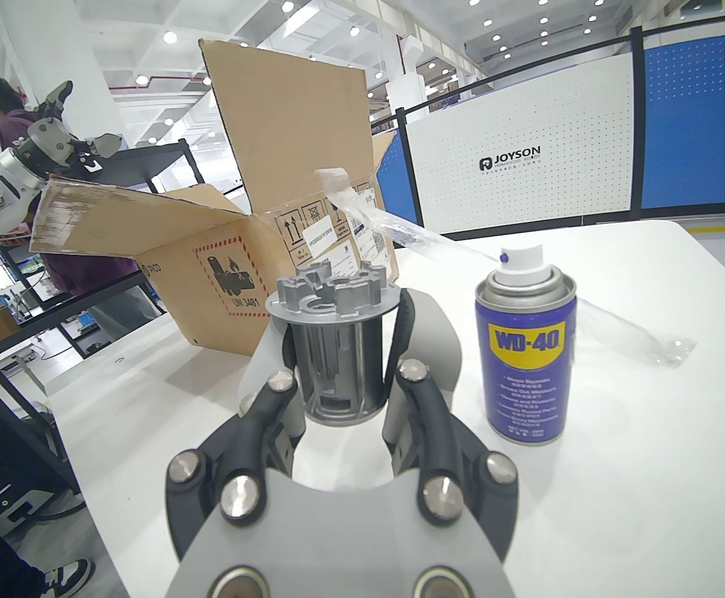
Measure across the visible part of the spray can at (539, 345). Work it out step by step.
True span ≈ 4.4 cm
Endpoints: (480, 345), (573, 345)
Apparent span = 573 - 480 = 93 px
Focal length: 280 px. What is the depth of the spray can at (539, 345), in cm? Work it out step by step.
Distance from the camera = focal length × true span / apparent span = 280 × 4.4 / 93 = 13.2 cm
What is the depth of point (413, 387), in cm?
7.7
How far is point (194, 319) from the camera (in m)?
0.39
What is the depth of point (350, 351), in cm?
9.8
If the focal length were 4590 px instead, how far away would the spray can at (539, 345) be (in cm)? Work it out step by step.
Distance from the camera = focal length × true span / apparent span = 4590 × 4.4 / 93 = 217.2 cm
